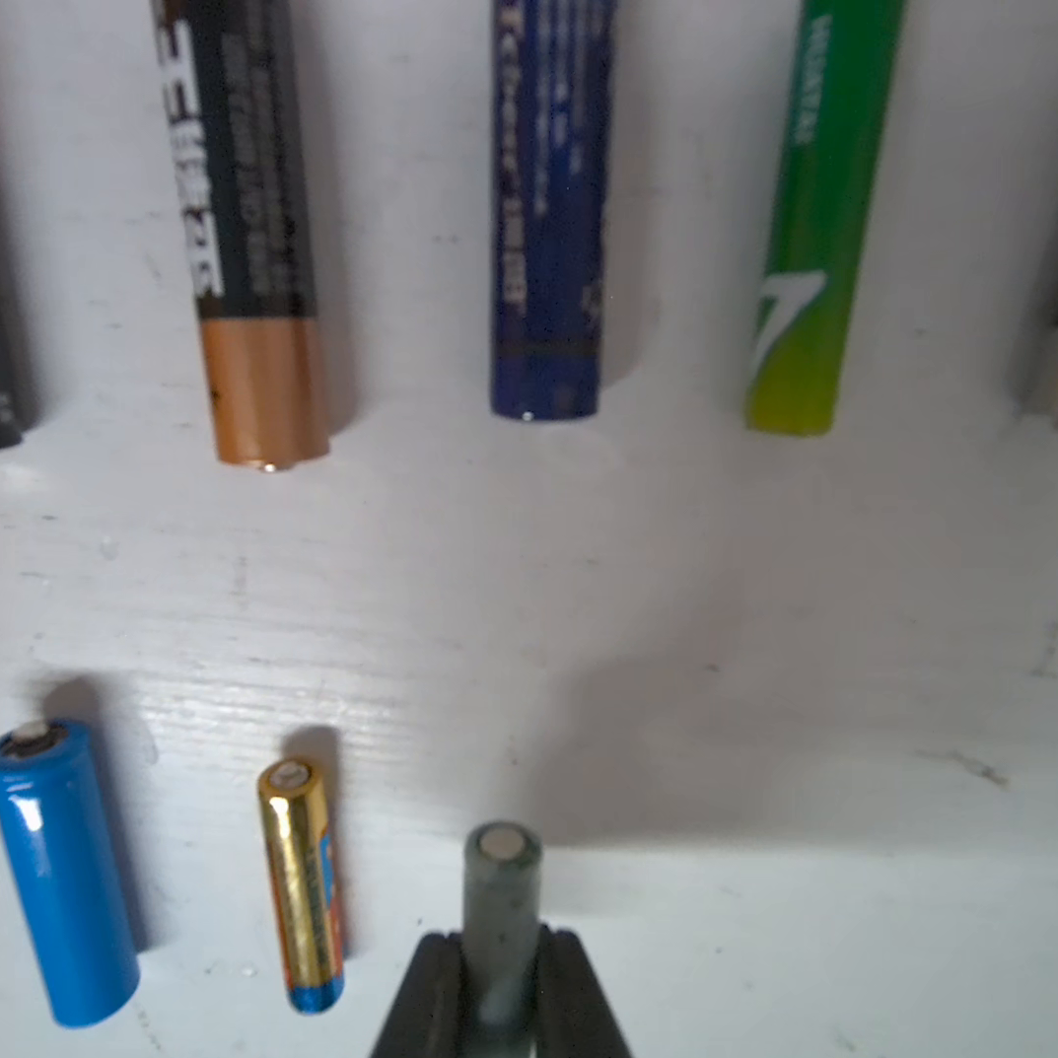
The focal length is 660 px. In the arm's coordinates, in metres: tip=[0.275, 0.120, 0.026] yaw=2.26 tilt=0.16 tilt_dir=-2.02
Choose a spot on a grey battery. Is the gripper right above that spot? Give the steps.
Grey battery: pixel (498, 891)
Spot straight below the gripper: (490, 966)
Gap right in the picture ≈ 0.001 m
Gap up in the picture ≈ 0.019 m
Picture right, in the arm's axes = (cos(yaw), sin(yaw)) = (cos(2.26), sin(2.26)) = (-0.636, 0.772)
Picture up, in the arm's axes = (-sin(yaw), cos(yaw)) = (-0.772, -0.636)
Move = gap right * picture right + gap up * picture up = 0.001 * (-0.636, 0.772) + 0.019 * (-0.772, -0.636) = (-0.015, -0.011) m
New position = tip + move = (0.275, 0.120) + (-0.015, -0.011) = (0.260, 0.109) m
Distance to move = sqrt((-0.015)^2 + (-0.011)^2) = 0.019 m
Lined up (within 0.02 m)? 0.019 < 0.02, so yes
